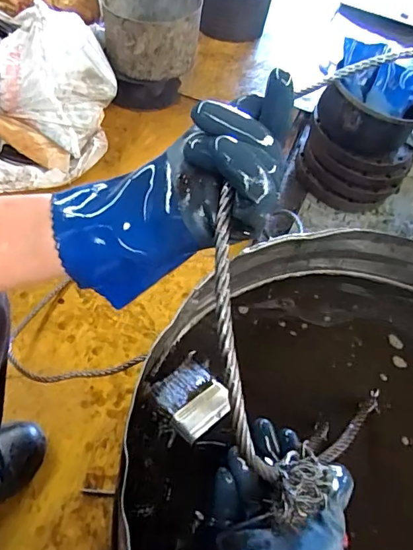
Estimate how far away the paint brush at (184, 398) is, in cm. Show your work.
Opposite edges: (168, 375), (214, 426)
True size parallel to the image plane ≈ 7.1 cm
Size in pixels = √((214 - 168)² + (426 - 375)²) = 69 px
Focal length ≈ 470 px
Depth = focal length · true size / size in pixels = 470 · 7.1 / 69 = 48.4 cm
